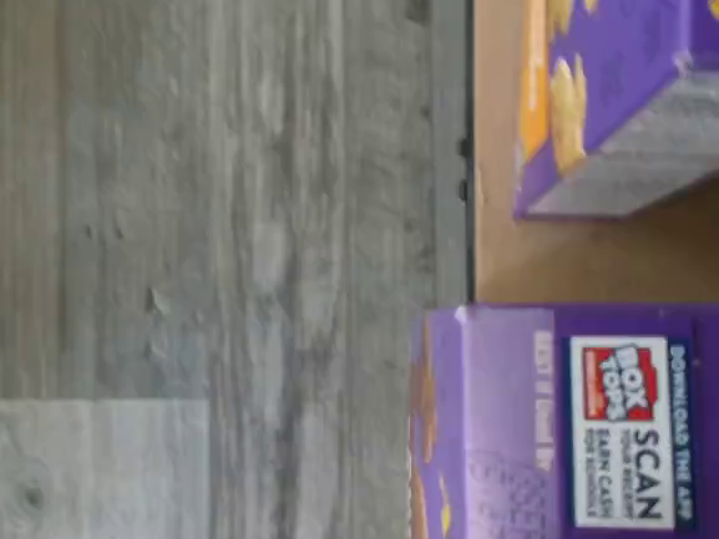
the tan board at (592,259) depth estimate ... 13.0 inches
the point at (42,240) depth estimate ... 16.3 inches
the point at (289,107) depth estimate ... 16.2 inches
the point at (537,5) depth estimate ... 10.8 inches
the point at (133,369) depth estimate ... 16.1 inches
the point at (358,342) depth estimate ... 15.9 inches
